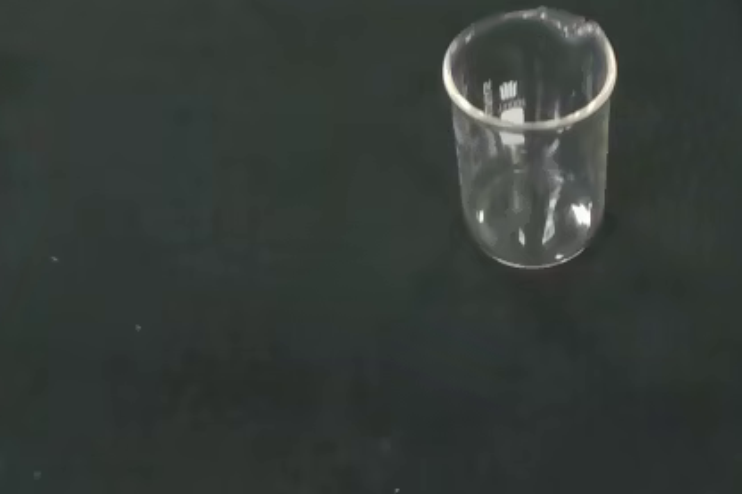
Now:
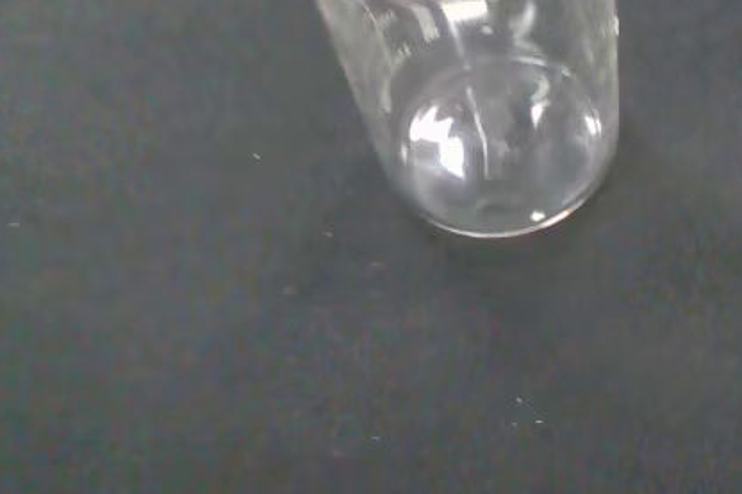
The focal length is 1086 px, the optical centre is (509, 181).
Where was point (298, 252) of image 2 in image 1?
[419, 271]
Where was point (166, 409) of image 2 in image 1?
[352, 351]
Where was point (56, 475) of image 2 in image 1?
[293, 384]
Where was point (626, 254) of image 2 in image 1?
[607, 278]
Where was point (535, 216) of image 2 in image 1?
[557, 255]
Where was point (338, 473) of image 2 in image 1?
[452, 386]
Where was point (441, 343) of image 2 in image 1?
[505, 321]
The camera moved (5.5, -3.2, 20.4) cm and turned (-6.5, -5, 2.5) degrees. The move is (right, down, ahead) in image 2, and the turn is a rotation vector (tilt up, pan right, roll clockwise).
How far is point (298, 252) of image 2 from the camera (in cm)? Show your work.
Match in image 1: (419, 271)
Lens distortion: small
Corrected for the turn = (419, 271) rotated by (6.5, 5, -2.5) degrees = (515, 149)
Disparity in x = 515 − 298 = 217 px
Pixels from centre = 515 − 509 = 6 px
Depth = (focal length × move right − pixels from centre × move ahead) / disparity = (1086 × 5.5 − 6 × 20.4) / 217 = (5973 − 122.4) / 217 = 5850.6 / 217 = 27.0 cm
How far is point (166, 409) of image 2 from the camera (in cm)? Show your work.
Match in image 1: (352, 351)
Lens distortion: small
Corrected for the turn = (352, 351) rotated by (6.5, 5, -2.5) degrees = (454, 230)
Disparity in x = 454 − 166 = 288 px
Pixels from centre = 454 − 509 = -55 px
Depth = (focal length × move right − pixels from centre × move ahead) / disparity = (1086 × 5.5 − (-55) × 20.4) / 288 = (5973 − (-1122)) / 288 = 7095 / 288 = 24.6 cm
